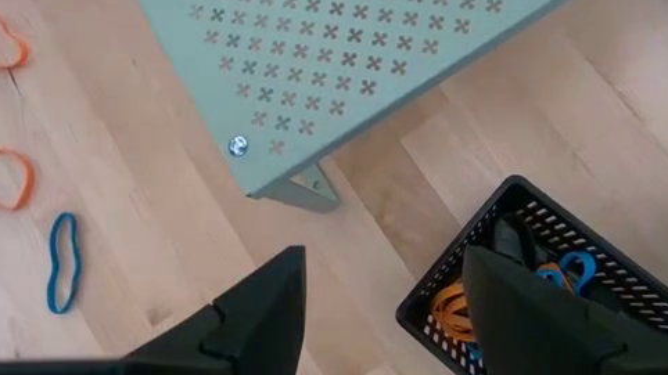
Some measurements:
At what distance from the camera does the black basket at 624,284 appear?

26.2cm

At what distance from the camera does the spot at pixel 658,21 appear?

30.4cm

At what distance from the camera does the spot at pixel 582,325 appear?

6.6cm

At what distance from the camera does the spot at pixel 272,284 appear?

8.2cm

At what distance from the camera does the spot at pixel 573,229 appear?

25.5cm

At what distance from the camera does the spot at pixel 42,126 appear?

38.9cm

